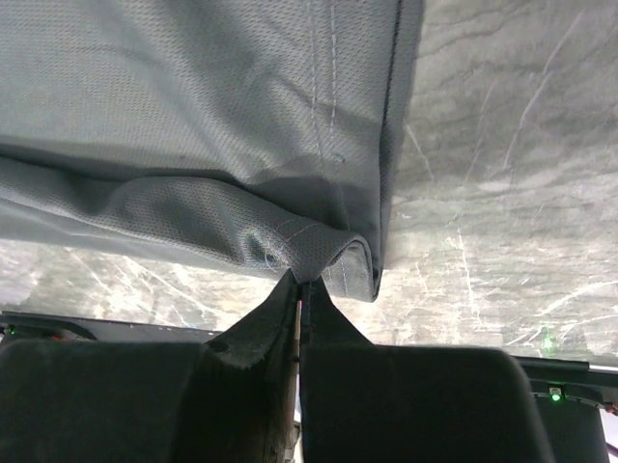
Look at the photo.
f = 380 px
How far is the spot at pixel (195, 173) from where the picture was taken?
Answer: 15.7 cm
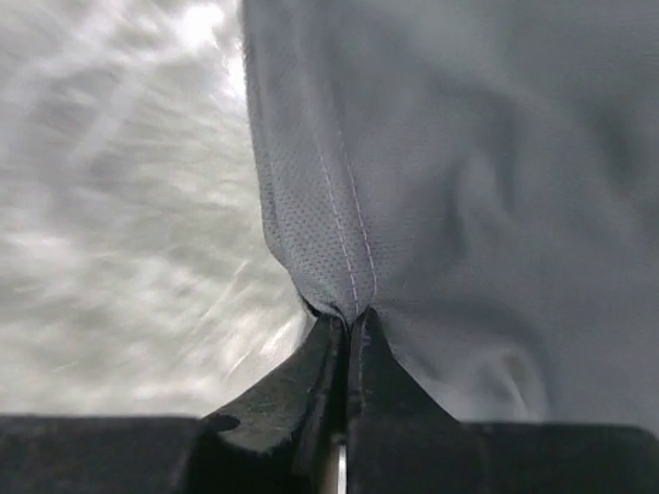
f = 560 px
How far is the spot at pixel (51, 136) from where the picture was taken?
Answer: 21.8 cm
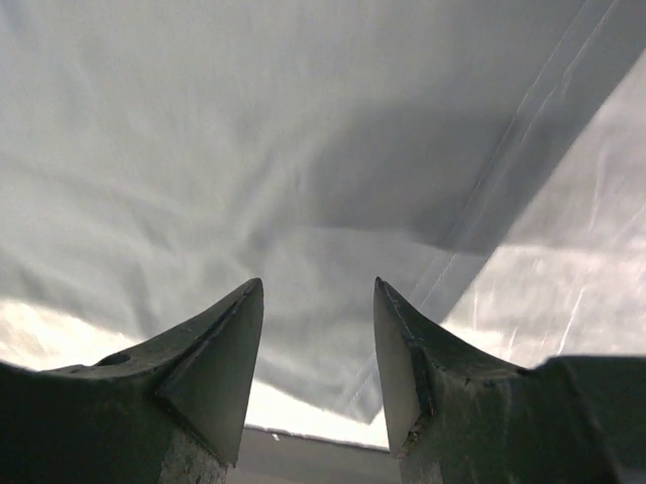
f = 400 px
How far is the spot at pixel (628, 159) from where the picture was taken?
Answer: 13.5 cm
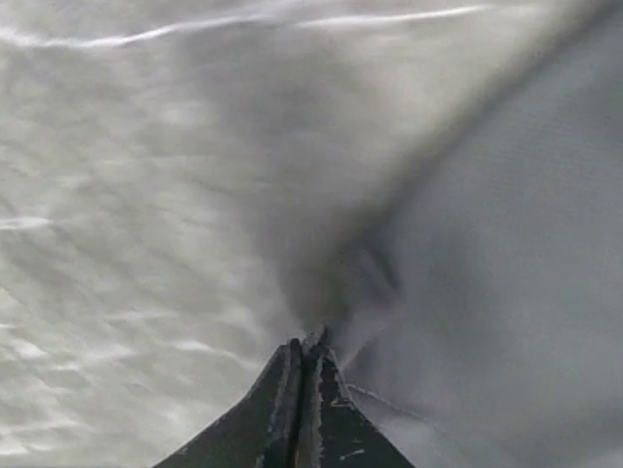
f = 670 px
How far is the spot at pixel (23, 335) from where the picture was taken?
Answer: 16.4 cm
